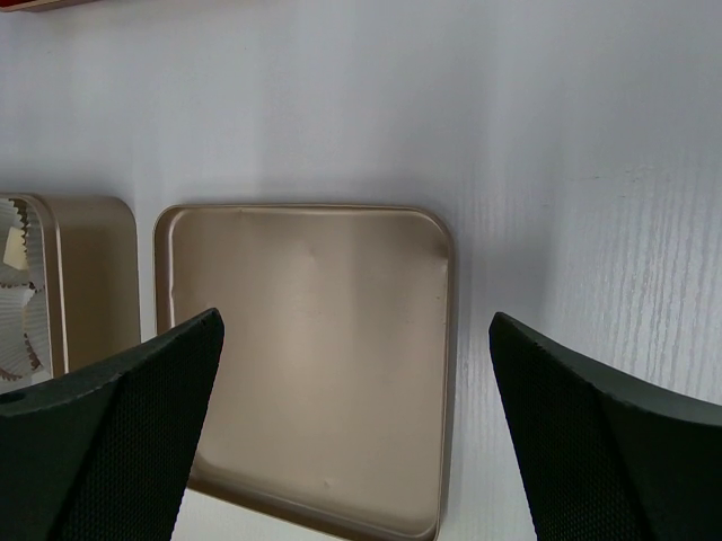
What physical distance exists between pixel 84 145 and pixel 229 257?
142 mm

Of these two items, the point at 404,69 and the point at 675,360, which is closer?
the point at 675,360

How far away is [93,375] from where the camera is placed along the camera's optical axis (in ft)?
0.297

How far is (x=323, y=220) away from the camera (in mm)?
242

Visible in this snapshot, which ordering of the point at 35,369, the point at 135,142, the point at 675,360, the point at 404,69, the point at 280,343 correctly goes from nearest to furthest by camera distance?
the point at 675,360, the point at 404,69, the point at 280,343, the point at 135,142, the point at 35,369

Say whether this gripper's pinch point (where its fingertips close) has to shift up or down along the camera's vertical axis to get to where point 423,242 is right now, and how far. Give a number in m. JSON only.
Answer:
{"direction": "up", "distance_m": 0.032}

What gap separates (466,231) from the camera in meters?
0.214

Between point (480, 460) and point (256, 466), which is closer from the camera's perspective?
point (480, 460)

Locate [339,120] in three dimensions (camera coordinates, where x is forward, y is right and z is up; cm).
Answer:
(23.3, -1.2, 7.9)

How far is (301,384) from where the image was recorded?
26.0 centimetres

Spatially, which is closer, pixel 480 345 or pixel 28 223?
pixel 480 345

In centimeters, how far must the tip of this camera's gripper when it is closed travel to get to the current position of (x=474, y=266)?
8.9

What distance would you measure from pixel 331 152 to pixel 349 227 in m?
0.041

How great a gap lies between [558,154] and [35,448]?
204mm

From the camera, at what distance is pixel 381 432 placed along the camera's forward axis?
0.244m

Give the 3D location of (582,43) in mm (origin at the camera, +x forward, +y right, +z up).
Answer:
(187, 94, 97)

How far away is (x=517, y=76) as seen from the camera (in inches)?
7.81

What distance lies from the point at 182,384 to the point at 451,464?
16.5 cm

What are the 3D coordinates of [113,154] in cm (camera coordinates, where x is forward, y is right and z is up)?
(29.4, -16.8, 7.7)

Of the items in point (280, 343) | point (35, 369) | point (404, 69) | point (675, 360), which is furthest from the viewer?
point (35, 369)

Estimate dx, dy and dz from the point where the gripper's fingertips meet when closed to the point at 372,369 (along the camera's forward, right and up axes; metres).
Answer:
(0.092, 0.008, -0.036)

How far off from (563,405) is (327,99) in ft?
0.632

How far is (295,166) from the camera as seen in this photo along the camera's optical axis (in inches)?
9.65

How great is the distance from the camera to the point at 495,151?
205 millimetres

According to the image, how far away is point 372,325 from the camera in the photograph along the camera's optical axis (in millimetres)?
238

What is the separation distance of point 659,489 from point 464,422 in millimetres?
167

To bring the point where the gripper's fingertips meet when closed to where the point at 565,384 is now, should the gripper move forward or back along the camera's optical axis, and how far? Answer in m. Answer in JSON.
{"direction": "back", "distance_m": 0.054}
